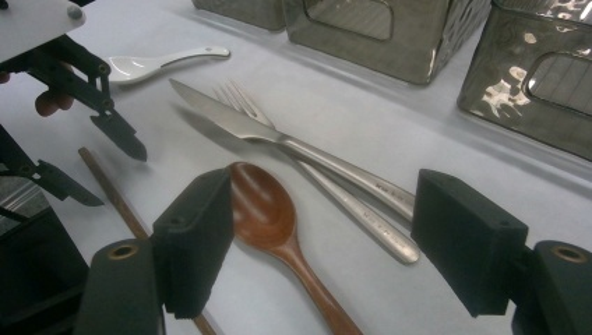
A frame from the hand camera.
### Find which of the spot at [187, 197] and the spot at [50, 226] lies farther from the camera.
spot at [50, 226]

### Find which of the spot at [451, 189] and the spot at [282, 117] lies farther from the camera.
spot at [282, 117]

### Find which of the spot at [260, 138] and the spot at [147, 292] lies farther from the camera.
spot at [260, 138]

### Find the depth of the spot at [134, 43]. Report lengths in cm. Just the number.
35.4

### distance from the spot at [260, 138] to the spot at [134, 43]? Report lengths in cm. Just the number.
24.6

### So how far is the spot at [50, 226] from the spot at [187, 197]? Report lengths in cm. Just the number.
29.0

### Tell me the distance between the spot at [282, 117] and the spot at [147, 292]. Report lengths in cm. Just the number.
20.4

